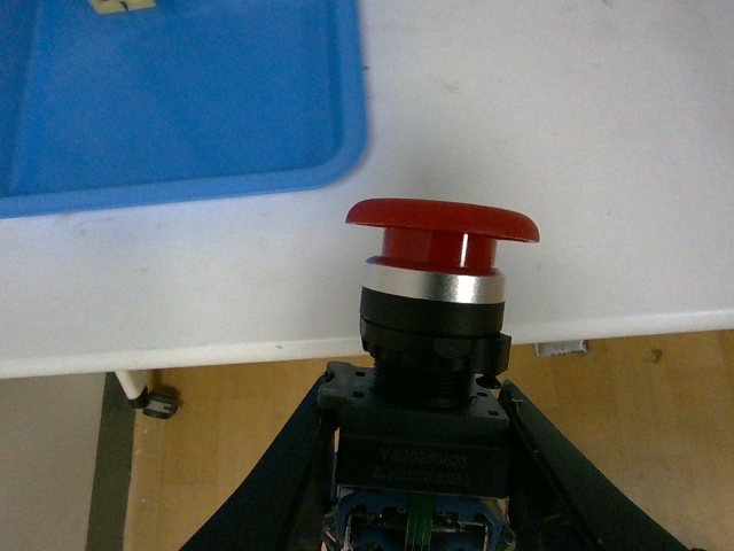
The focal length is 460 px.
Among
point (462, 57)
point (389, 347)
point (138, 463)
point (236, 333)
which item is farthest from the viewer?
point (138, 463)

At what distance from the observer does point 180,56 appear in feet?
1.093

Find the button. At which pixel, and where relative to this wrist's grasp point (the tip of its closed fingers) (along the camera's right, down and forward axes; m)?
[442,287], offset (0.005, -0.020, -0.020)

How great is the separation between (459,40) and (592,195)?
0.465 ft

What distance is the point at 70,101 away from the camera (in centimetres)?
33.0

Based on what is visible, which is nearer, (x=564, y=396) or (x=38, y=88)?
(x=38, y=88)

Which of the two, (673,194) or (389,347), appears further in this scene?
(673,194)

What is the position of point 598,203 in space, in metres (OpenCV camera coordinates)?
(0.144, -0.049, 0.283)

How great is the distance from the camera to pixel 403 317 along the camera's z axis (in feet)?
0.278

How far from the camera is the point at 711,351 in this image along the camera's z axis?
102.1 cm

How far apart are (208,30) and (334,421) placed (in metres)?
0.350

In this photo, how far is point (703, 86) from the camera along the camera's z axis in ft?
0.986

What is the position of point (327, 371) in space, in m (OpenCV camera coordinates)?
(-0.008, 0.018, 0.095)

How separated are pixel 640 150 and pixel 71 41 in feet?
1.360

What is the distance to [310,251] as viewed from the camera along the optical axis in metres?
0.286

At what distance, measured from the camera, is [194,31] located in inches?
13.32

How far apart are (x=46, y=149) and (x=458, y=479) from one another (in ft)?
1.197

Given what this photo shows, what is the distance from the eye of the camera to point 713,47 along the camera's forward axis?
12.12 inches
